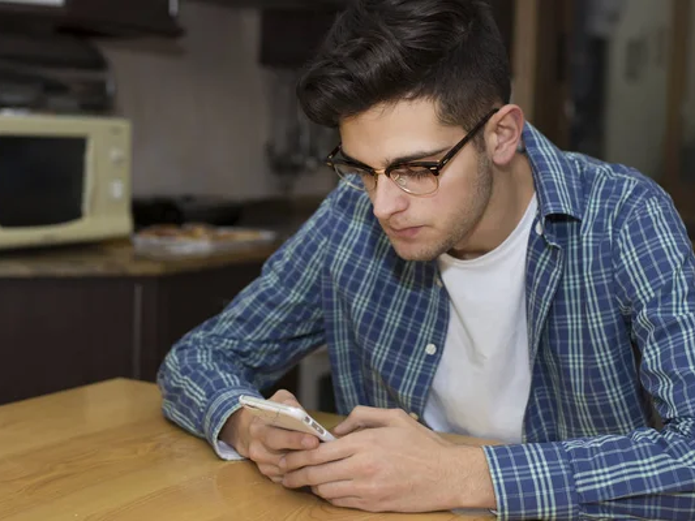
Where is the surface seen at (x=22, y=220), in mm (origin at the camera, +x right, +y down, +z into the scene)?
(-820, -100, 2715)

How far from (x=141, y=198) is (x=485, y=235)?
7.13 ft

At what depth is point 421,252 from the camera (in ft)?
4.67

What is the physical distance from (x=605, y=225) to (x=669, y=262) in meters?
0.13

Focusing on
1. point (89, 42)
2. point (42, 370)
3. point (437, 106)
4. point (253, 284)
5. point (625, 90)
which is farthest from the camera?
point (625, 90)

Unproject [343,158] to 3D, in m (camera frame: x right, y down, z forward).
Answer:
(-0.01, -0.13, 1.42)

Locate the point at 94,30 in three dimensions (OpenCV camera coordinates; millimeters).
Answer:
(-781, -710, 3322)

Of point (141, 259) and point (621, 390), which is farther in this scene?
point (141, 259)

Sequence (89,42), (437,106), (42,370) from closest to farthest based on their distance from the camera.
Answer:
1. (437,106)
2. (42,370)
3. (89,42)

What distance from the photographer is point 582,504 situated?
1.18 m

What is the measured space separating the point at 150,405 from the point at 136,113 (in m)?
2.21

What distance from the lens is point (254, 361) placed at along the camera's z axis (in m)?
1.70

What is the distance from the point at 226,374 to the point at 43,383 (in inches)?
48.7

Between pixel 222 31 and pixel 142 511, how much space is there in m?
3.11

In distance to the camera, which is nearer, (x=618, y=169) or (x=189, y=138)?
(x=618, y=169)

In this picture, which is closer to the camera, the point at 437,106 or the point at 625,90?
the point at 437,106

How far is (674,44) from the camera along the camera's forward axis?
3809mm

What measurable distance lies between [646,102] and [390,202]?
2.79 meters

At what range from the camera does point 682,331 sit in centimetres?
129

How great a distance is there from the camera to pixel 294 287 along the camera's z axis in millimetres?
1725

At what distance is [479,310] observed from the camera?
5.21 ft

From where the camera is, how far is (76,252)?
9.45 ft

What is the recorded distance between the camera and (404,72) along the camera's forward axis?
4.46 ft
